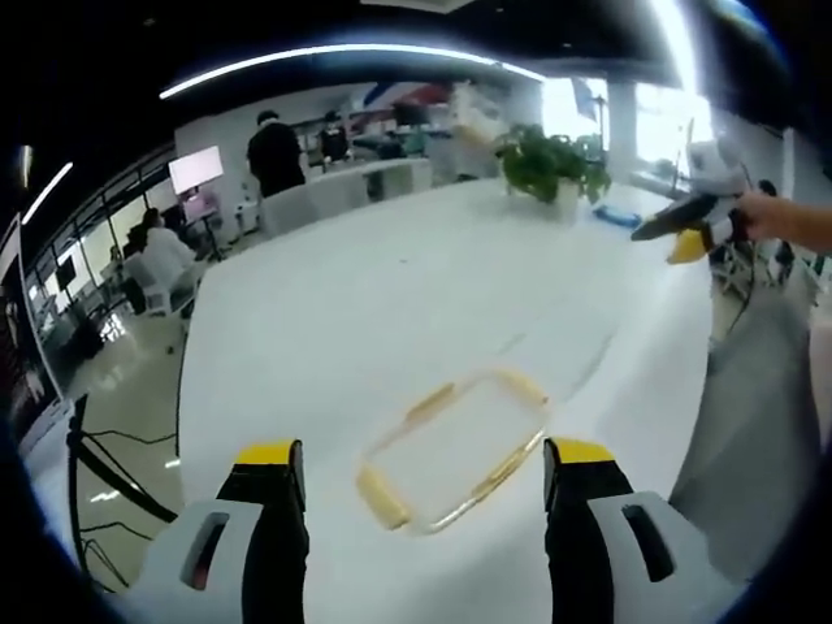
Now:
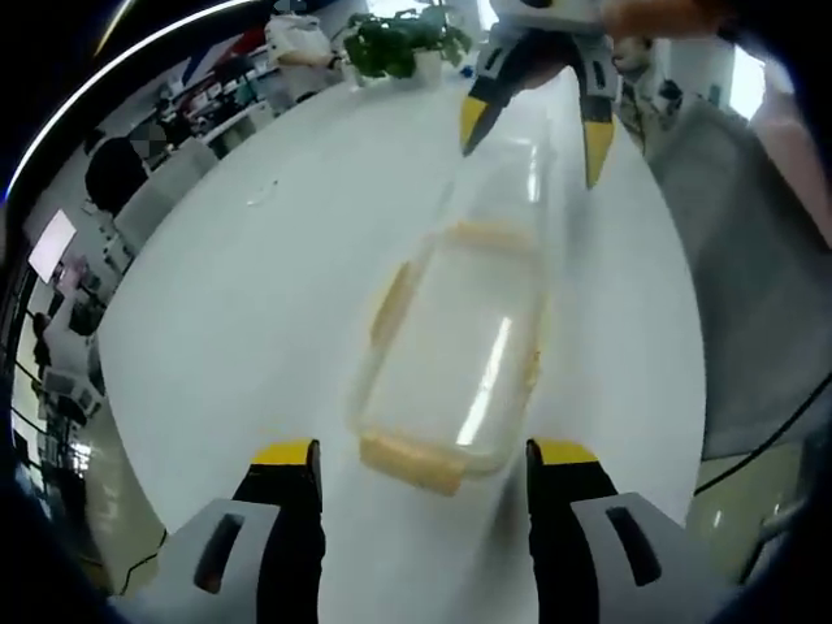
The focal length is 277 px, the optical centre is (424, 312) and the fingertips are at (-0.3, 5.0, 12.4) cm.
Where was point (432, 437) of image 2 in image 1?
[402, 490]
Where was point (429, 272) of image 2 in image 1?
[468, 395]
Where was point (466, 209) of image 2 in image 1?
[523, 360]
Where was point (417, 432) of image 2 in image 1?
[395, 482]
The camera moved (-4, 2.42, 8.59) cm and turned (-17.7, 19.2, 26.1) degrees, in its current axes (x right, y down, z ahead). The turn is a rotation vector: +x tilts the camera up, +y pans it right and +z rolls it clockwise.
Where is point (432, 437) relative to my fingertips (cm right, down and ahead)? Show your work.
Same point in image 1: (402, 490)
Lens distortion: too large to triangulate
Estimated depth: about 15.9 cm
Right of the camera: about 0.5 cm
Down from the camera: about 7.7 cm
From the fingertips = (right, down, depth) - fingertips = (0.5, 7.7, 15.9) - (-0.3, 5.0, 12.4) = (0.8, 2.7, 3.5) cm
Between the fingers? no
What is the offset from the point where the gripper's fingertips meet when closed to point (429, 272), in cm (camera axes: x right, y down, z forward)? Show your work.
Same point in image 1: (468, 395)
Lens distortion: too large to triangulate
Estimated depth: about 22.6 cm
Right of the camera = (x - centre x) * depth / focal length = (429 - 424) * 22.6 / 277 = 0.4 cm
Down from the camera = (y - centre y) * depth / focal length = (272 - 312) * 22.6 / 277 = -3.3 cm
From the fingertips = (right, down, depth) - fingertips = (0.4, -3.3, 22.6) - (-0.3, 5.0, 12.4) = (0.7, -8.3, 10.2) cm
Between the fingers? no
